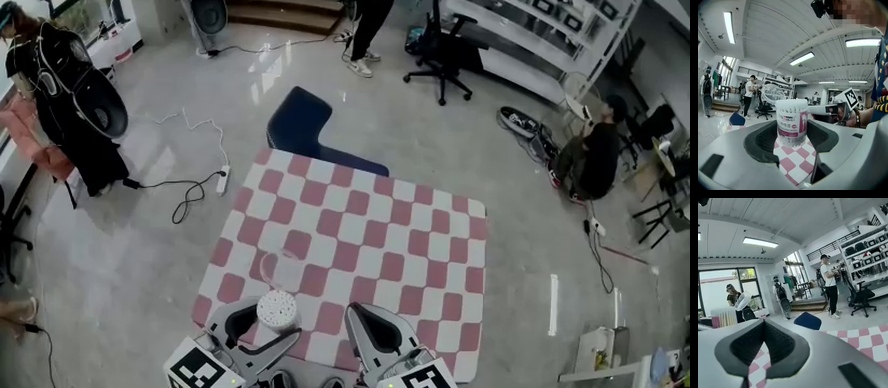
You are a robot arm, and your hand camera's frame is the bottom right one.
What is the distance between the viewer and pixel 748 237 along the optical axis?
138.4 centimetres

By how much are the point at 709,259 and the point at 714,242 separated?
0.978 meters

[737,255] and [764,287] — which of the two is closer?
[737,255]

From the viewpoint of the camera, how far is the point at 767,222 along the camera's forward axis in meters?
1.487

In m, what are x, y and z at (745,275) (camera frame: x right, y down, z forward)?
(-2.178, -0.792, 3.116)

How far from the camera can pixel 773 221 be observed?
5.015 feet

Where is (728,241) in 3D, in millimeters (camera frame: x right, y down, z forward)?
(-1790, -1505, 1443)

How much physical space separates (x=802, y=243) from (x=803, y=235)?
17.33 inches

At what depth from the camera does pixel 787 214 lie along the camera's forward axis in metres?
1.480

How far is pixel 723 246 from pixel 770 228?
1.623 metres

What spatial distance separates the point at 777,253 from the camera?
12.008 ft

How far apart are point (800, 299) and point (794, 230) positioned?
3135mm

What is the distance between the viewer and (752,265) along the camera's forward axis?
10.884 ft

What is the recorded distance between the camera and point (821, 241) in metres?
6.730

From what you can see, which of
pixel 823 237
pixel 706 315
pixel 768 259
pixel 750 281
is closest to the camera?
pixel 706 315

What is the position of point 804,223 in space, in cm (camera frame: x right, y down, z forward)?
(55.9, -220.5, 207.0)

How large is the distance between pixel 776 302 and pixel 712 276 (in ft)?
9.845

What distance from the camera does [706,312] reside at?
1697 millimetres

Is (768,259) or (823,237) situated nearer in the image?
(768,259)

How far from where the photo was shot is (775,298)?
350.2cm

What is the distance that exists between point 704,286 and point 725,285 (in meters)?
0.869

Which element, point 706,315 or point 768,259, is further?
point 768,259

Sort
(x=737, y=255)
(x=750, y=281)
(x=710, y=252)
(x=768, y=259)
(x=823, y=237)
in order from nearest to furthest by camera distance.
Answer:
(x=710, y=252), (x=737, y=255), (x=750, y=281), (x=768, y=259), (x=823, y=237)
